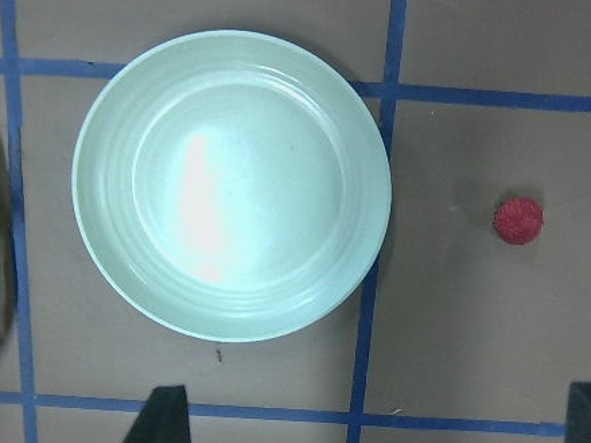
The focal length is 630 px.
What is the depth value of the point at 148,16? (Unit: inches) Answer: 15.8 inches.
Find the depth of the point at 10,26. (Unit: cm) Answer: 40.8 centimeters.
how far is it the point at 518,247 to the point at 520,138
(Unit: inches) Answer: 2.9 inches.
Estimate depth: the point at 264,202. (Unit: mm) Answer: 420 millimeters.
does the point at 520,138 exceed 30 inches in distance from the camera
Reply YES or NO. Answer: NO.
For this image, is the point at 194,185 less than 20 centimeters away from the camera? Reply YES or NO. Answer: NO.
